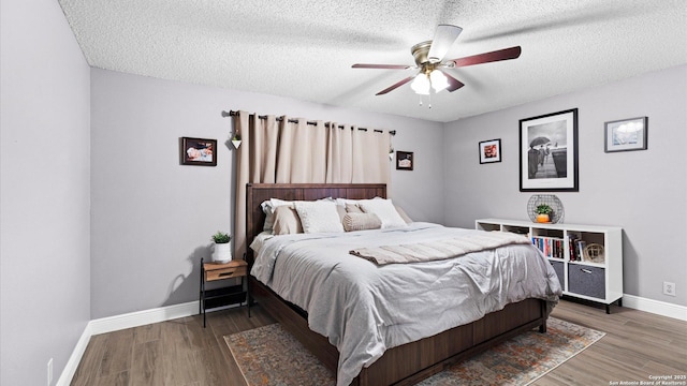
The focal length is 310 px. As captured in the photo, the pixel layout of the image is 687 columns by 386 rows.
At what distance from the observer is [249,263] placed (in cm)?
337

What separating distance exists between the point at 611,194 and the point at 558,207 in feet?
1.80

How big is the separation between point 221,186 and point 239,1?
6.49 feet

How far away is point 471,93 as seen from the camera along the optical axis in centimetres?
377

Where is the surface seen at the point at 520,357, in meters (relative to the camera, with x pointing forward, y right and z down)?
(2.30, 1.30, 1.22)

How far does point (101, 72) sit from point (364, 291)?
306cm

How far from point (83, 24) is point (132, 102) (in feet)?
2.93

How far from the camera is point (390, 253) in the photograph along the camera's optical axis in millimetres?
2070

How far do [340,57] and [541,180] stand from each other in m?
3.08

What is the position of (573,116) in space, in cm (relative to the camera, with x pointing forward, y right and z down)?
(373, 275, -92)

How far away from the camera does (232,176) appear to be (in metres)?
3.49

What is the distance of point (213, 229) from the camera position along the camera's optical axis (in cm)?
336

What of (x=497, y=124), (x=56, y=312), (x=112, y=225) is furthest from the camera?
(x=497, y=124)

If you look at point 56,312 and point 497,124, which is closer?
point 56,312

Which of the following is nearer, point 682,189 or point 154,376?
point 154,376

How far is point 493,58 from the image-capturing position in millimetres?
2127

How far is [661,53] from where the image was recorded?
271 cm

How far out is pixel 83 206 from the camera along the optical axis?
2.55m

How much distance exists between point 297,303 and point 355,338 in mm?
674

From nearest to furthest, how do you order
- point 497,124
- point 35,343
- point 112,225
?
point 35,343 → point 112,225 → point 497,124

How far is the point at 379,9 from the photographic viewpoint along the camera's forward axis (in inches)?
79.8

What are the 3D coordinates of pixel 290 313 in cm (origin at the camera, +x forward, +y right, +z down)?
(242, -41, 94)

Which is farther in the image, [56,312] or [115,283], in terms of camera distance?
[115,283]
